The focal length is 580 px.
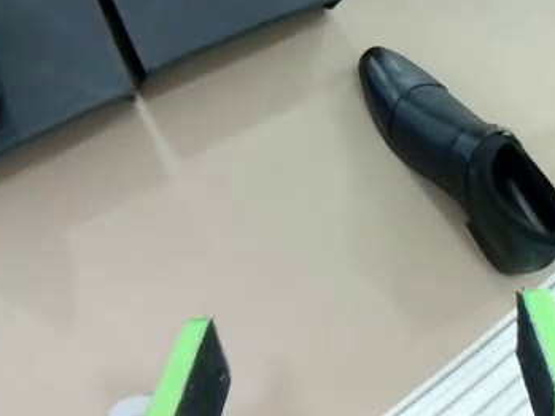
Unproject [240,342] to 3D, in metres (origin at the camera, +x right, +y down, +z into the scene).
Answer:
(-0.033, 0.115, 0.487)

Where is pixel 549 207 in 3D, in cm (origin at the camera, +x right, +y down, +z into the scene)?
(24.3, 0.2, 47.9)

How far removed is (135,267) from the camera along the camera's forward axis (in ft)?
1.614

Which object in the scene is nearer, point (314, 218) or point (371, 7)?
point (314, 218)

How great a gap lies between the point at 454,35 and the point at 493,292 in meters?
0.293

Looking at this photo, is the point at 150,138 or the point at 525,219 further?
the point at 150,138

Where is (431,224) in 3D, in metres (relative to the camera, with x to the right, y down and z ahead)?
(0.148, 0.017, 0.543)

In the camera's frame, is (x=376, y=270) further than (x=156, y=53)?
Yes

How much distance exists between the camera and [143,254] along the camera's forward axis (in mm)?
496

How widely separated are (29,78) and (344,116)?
299mm

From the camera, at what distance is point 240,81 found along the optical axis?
21.90 inches

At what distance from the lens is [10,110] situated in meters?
0.441

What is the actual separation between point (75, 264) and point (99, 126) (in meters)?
0.130

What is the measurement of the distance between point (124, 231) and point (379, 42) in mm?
328

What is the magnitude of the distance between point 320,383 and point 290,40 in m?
0.338

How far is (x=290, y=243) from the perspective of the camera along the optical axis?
51.8 cm

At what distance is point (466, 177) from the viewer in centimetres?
48.1

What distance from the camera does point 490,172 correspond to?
477 millimetres

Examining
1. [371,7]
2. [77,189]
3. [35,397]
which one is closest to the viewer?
[35,397]

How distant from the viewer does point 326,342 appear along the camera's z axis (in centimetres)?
49.7

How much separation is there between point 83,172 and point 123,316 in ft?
0.441

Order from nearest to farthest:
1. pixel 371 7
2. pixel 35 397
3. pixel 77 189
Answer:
pixel 35 397, pixel 77 189, pixel 371 7

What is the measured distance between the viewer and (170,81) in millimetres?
546
